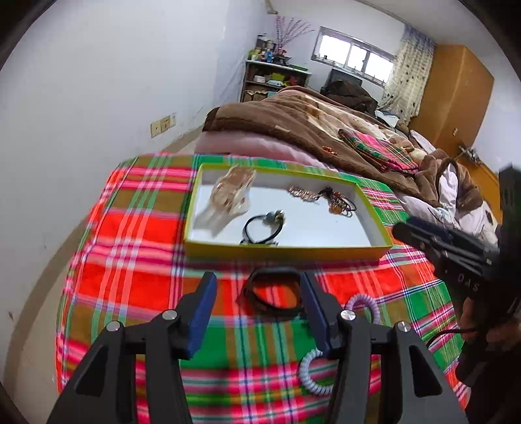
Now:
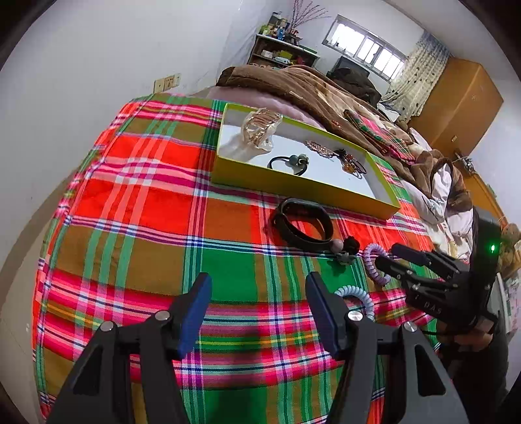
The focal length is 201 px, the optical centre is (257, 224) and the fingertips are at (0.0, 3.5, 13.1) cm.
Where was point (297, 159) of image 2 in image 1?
[274, 217]
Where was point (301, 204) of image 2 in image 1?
[273, 272]
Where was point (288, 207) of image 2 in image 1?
[260, 277]
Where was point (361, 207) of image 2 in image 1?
[346, 256]
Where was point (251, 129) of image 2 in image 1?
[220, 197]
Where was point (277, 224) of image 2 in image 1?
[248, 296]
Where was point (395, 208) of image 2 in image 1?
[386, 248]
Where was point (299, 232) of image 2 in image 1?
[269, 303]
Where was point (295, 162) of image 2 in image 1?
[272, 220]
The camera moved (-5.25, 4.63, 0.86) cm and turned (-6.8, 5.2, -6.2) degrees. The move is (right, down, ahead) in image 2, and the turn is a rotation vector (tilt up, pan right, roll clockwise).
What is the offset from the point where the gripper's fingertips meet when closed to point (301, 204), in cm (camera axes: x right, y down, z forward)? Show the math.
Match in image 1: (273, 272)
Lens distortion: small
With the camera's turn undone = (273, 272) rotated by (6.8, -5.2, 6.2) degrees = (251, 248)
Disparity in x = 251 − 301 = -50 px
Pixels from centre = 251 − 257 = -6 px
Depth = (focal length × move right − pixels from centre × move ahead) / disparity = (201 × (-5.25) − (-6) × 0.86) / (-50) = (-1055.25 − (-5.16)) / (-50) = -1050.09 / (-50) = 21.0 cm
Right of the camera ≈ 4.7 cm
Down from the camera ≈ -2.2 cm
From the fingertips = (right, down, depth) − fingertips = (4.7, -2.2, 21.0) − (0.0, 3.5, 13.1) = (4.7, -5.7, 7.9) cm
Between the fingers? no
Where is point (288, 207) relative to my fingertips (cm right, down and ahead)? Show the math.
Match in image 1: (260, 277)
Lens distortion: small
With the camera's turn undone = (260, 277) rotated by (6.8, -5.2, 6.2) degrees = (238, 251)
Disparity in x = 238 − 288 = -50 px
Pixels from centre = 238 − 257 = -19 px
Depth = (focal length × move right − pixels from centre × move ahead) / disparity = (201 × (-5.25) − (-19) × 0.86) / (-50) = (-1055.25 − (-16.34)) / (-50) = -1038.91 / (-50) = 20.8 cm
Right of the camera = (x − centre x) × depth / focal length = (288 − 257) × 20.8 / 201 = 3.2 cm
Down from the camera = (y − centre y) × depth / focal length = (207 − 224) × 20.8 / 201 = -1.8 cm
From the fingertips = (right, down, depth) − fingertips = (3.2, -1.8, 20.8) − (0.0, 3.5, 13.1) = (3.2, -5.3, 7.7) cm
Between the fingers? no
